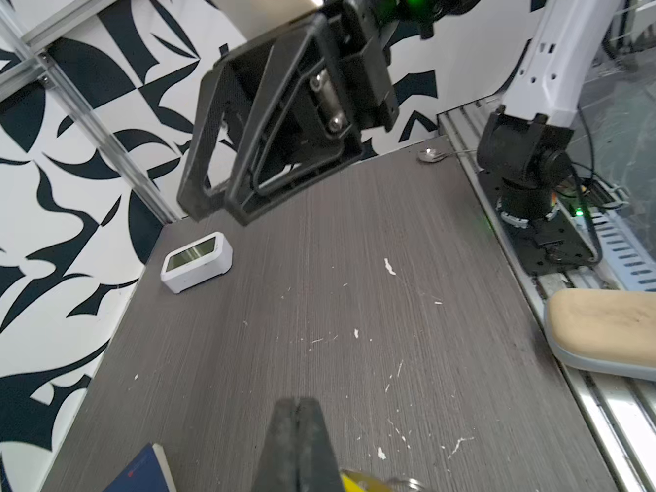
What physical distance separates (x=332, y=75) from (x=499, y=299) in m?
0.38

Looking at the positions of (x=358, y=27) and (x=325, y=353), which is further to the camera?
(x=325, y=353)

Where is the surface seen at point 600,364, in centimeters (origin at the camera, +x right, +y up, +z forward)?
(24.6, -10.1, 33.5)

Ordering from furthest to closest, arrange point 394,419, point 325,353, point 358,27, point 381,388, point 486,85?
1. point 486,85
2. point 325,353
3. point 381,388
4. point 394,419
5. point 358,27

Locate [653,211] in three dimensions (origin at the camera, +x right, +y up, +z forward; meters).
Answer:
(0.390, 0.040, 0.441)

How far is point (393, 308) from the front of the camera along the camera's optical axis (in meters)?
0.47

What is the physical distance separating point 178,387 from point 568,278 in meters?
0.55

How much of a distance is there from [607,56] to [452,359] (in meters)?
0.62

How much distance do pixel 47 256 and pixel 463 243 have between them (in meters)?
0.73

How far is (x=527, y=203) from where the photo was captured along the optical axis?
0.45 metres

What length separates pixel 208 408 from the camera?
464mm

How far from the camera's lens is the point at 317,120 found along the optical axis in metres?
0.16

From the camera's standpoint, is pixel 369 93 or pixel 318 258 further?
pixel 318 258

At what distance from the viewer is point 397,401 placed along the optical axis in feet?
1.30

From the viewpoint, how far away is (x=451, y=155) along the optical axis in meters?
0.63

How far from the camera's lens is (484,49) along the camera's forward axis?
64.5 cm

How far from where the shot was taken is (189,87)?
26.21 inches

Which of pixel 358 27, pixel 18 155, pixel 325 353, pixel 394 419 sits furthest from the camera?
pixel 18 155

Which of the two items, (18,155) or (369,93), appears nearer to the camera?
(369,93)

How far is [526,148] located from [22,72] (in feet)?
2.79

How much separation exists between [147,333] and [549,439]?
61.2 centimetres

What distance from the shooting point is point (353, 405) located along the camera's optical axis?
0.41 meters

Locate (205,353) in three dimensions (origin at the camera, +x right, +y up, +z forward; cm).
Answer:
(-20.2, -16.3, 52.9)
